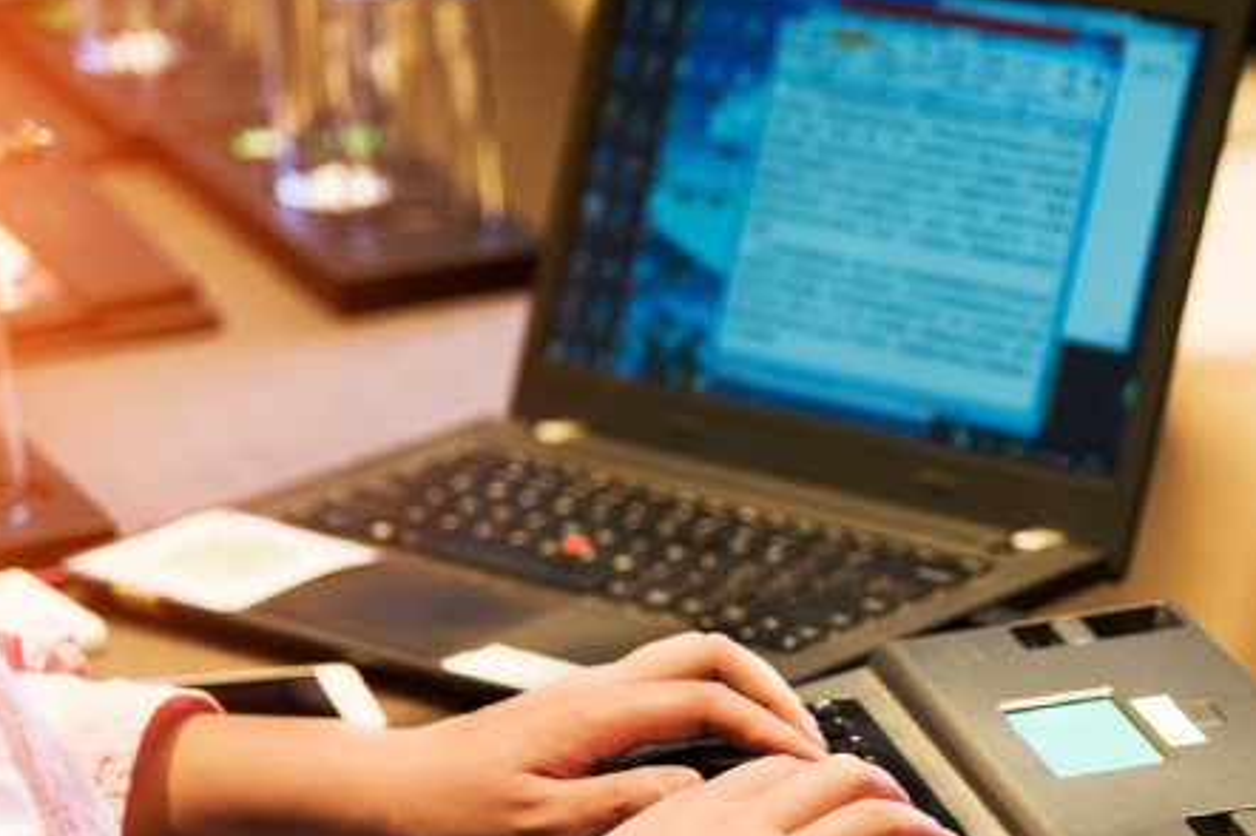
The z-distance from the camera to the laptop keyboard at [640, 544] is 112.2 cm.
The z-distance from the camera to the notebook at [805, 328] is 118.7 cm.
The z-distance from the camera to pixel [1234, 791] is 86.3 cm.
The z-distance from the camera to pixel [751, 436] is 119.0 cm.
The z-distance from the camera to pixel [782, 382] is 119.0 cm.
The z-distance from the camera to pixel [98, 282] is 144.8 cm.
